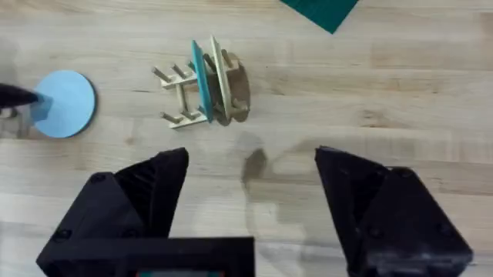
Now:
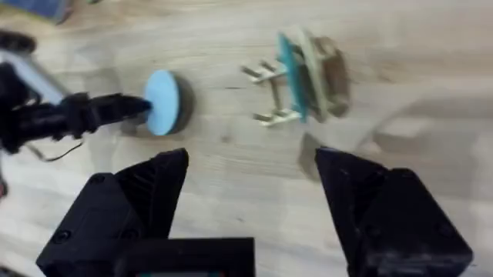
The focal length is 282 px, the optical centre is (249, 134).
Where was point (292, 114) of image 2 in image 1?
[199, 116]
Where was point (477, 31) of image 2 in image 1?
[341, 60]
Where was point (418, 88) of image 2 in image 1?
[302, 100]
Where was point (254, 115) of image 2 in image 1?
[164, 115]
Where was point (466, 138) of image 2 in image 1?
[335, 141]
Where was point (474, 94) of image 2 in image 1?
[339, 106]
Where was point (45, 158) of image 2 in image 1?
out of view
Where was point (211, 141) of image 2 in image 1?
[115, 143]
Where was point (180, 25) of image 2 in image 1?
[89, 25]
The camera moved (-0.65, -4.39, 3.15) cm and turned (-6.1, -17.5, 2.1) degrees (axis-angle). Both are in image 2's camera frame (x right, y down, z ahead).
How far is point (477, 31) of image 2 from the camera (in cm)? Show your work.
Match in image 1: (341, 60)
Lens distortion: small
With the camera's turn undone = (341, 60) rotated by (6.1, 17.5, -2.1) degrees = (453, 5)
Shift in y = 5 - 31 = -26 px
Pixels from centre = 5 - 134 = -129 px
Depth = (focal length * move down - pixels from centre * move ahead) / shift = (282 * (-4.39) - (-129) * 3.15) / (-26) = (-1237.98 - (-406.35)) / (-26) = -831.63 / (-26) = 32.0 cm
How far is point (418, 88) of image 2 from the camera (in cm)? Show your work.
Match in image 1: (302, 100)
Lens distortion: small
With the camera's turn undone = (302, 100) rotated by (6.1, 17.5, -2.1) degrees = (400, 59)
Shift in y = 59 - 88 = -29 px
Pixels from centre = 59 - 134 = -75 px
Depth = (focal length * move down - pixels from centre * move ahead) / shift = (282 * (-4.39) - (-75) * 3.15) / (-29) = (-1237.98 - (-236.25)) / (-29) = -1001.73 / (-29) = 34.5 cm
